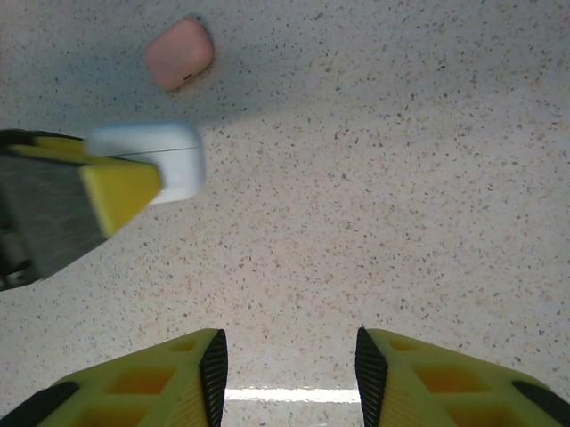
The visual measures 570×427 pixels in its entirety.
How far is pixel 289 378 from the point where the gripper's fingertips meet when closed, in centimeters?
20.5

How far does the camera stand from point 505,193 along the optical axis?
23.1cm

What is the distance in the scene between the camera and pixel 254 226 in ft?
0.939

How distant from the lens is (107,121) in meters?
0.334

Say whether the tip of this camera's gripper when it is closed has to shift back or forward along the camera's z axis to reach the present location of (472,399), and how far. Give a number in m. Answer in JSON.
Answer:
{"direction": "back", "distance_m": 0.036}

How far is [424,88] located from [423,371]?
0.228 m

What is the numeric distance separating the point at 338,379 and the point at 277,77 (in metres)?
0.242

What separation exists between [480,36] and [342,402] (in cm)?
28.1

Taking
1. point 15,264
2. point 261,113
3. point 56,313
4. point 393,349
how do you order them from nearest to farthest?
point 393,349, point 15,264, point 261,113, point 56,313

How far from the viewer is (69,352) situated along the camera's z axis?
1.134 feet

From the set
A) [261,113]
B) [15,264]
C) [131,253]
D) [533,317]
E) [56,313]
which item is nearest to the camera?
[15,264]

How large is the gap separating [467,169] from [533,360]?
0.133 m

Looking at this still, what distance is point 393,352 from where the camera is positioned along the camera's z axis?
0.074 metres

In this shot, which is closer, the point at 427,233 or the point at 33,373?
the point at 427,233

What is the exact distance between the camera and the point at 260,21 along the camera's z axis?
0.287m

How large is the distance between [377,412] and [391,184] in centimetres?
19.9

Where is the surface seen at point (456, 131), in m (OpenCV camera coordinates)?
(0.118, -0.060, 0.241)

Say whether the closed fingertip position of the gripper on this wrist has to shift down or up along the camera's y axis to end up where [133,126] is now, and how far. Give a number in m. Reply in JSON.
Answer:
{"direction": "up", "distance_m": 0.081}

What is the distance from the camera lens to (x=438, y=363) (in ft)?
0.227

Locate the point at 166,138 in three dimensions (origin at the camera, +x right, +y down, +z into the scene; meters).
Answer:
(-0.062, -0.041, 0.180)

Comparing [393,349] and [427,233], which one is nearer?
[393,349]

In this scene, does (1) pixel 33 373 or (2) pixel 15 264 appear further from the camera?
(1) pixel 33 373

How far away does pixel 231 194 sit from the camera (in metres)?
0.293

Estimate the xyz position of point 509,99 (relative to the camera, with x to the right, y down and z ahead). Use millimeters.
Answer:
(150, -79, 231)

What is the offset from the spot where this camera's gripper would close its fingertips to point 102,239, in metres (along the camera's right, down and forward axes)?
(-0.086, -0.024, 0.067)

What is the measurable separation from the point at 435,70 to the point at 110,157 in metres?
0.219

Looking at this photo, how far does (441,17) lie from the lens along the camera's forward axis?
0.245m
